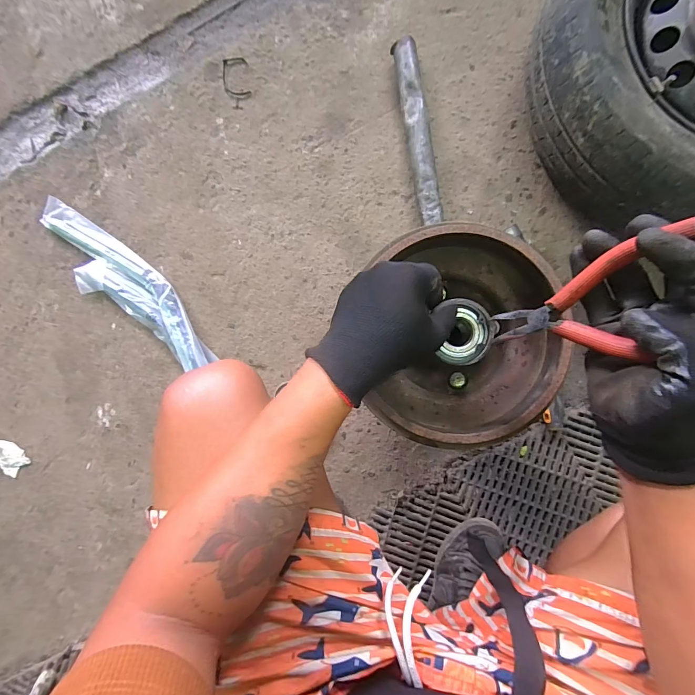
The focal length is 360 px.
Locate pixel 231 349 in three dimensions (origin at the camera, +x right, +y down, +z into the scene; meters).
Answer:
(-0.213, 0.003, 0.658)

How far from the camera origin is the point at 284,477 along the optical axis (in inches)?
9.79

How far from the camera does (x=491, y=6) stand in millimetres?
654

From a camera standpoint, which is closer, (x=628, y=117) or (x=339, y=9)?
(x=628, y=117)

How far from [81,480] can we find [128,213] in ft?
1.665

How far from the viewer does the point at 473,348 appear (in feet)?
1.184

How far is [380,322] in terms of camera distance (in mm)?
275

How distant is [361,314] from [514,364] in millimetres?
215

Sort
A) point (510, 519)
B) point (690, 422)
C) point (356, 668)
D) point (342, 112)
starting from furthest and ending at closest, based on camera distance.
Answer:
point (342, 112) → point (510, 519) → point (356, 668) → point (690, 422)

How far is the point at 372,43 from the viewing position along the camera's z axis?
26.18 inches

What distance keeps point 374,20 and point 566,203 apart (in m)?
0.492

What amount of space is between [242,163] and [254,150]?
0.112ft

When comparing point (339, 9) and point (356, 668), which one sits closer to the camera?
point (356, 668)

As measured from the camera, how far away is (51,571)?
65.3 centimetres

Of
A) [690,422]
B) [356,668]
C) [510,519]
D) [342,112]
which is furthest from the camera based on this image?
[342,112]

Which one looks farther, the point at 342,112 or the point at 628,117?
the point at 342,112

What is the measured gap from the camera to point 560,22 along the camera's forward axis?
19.16 inches

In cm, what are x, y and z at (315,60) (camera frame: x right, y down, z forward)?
(-6.1, -53.8, 67.1)

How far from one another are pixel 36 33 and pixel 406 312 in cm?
99.6

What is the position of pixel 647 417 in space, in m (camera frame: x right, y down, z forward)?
(0.182, 0.043, 0.217)

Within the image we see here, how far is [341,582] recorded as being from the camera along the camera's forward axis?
31.8 cm

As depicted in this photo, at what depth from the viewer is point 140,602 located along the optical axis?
0.216 meters

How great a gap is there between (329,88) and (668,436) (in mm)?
739
